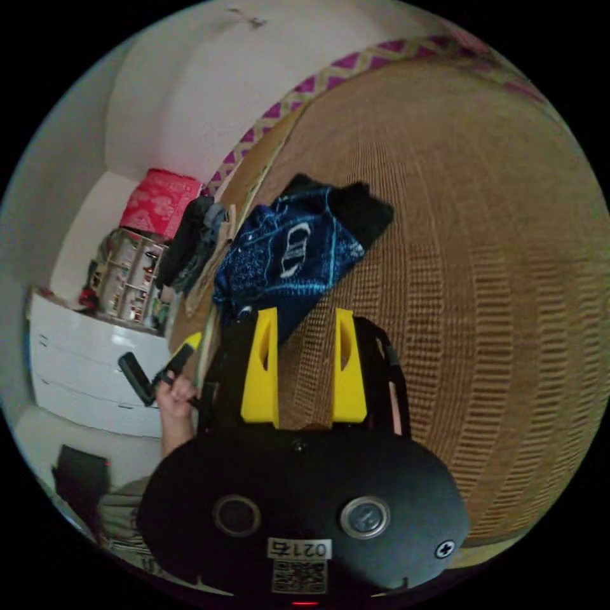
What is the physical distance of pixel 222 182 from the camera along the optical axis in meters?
2.253

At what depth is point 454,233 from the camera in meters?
0.167

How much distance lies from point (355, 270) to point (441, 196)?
17.4 cm

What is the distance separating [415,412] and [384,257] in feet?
0.655

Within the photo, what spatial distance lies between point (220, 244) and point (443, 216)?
2.341 feet

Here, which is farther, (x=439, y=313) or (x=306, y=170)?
(x=306, y=170)

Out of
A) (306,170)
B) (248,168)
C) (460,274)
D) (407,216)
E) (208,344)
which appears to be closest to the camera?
(460,274)

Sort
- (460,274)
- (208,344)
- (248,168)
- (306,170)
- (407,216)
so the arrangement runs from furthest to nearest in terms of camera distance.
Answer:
(248,168)
(208,344)
(306,170)
(407,216)
(460,274)

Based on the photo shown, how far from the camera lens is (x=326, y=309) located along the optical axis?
0.278m

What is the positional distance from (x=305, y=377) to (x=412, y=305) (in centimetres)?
18.5

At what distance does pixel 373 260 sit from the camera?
242 millimetres

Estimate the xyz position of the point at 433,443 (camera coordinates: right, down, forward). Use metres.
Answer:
(0.135, 0.141, 0.131)

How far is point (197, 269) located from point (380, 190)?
73.0 centimetres

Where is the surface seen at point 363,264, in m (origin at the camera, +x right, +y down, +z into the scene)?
(0.083, -0.068, 0.253)

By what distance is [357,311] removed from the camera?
240 mm

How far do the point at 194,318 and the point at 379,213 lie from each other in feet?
3.152

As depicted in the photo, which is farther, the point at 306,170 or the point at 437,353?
the point at 306,170

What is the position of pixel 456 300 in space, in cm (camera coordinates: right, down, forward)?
(16.3, -1.1, 15.6)

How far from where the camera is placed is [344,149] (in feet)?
1.205

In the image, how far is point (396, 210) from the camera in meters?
0.231

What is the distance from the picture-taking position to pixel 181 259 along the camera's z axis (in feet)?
1.991

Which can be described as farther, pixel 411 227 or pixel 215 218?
pixel 215 218

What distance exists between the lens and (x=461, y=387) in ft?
0.435
